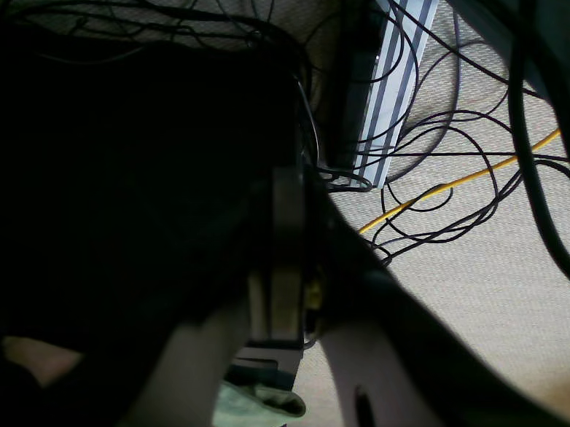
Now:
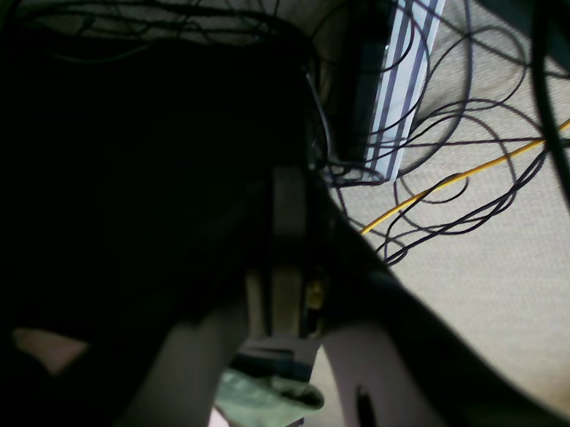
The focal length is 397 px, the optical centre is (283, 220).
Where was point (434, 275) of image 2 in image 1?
[418, 281]
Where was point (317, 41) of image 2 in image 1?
[309, 49]
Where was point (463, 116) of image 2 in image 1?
[450, 128]
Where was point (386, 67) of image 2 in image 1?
[376, 77]
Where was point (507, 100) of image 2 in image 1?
[492, 112]
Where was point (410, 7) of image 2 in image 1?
[400, 20]
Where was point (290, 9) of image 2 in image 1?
[283, 16]
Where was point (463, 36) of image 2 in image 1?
[450, 49]
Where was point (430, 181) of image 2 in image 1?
[416, 189]
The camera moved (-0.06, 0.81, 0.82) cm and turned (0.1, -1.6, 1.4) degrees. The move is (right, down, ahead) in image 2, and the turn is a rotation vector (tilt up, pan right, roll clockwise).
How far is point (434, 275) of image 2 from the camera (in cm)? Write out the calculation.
Match in image 1: (418, 281)
Lens distortion: small
With the camera's turn undone = (418, 281) rotated by (-0.1, 1.6, -1.4) degrees = (432, 279)
Parallax in y = 279 − 275 = 4 px, too small to triangulate
Depth ≈ 91.5 cm
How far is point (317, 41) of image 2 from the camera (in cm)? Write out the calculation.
Match in image 1: (309, 49)
Lens distortion: small
With the camera's turn undone = (309, 49) rotated by (-0.1, 1.6, -1.4) degrees = (316, 49)
Parallax in y = 49 − 41 = 8 px, too small to triangulate
Depth ≈ 56.1 cm
